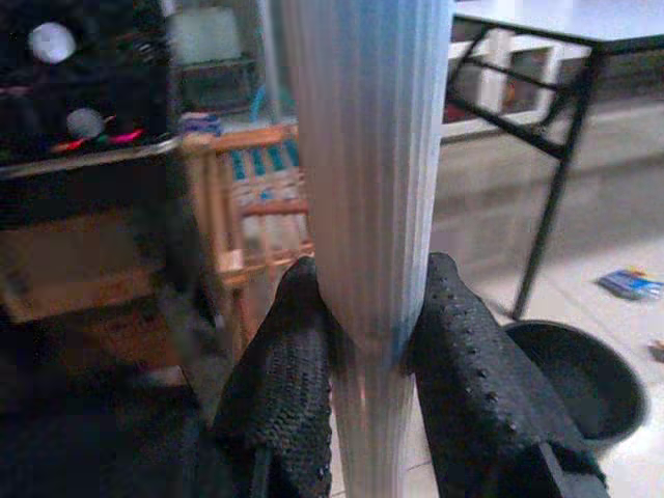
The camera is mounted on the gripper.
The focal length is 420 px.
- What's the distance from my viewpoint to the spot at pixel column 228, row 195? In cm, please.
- 83.3 cm
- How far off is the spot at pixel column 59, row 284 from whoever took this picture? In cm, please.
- 60.5 cm
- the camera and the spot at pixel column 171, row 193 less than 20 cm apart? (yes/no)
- No
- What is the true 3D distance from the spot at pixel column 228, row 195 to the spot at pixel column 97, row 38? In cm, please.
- 32.7 cm
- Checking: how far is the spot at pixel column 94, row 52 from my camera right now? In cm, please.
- 63.8 cm
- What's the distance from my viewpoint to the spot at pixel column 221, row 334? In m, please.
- 0.623 m
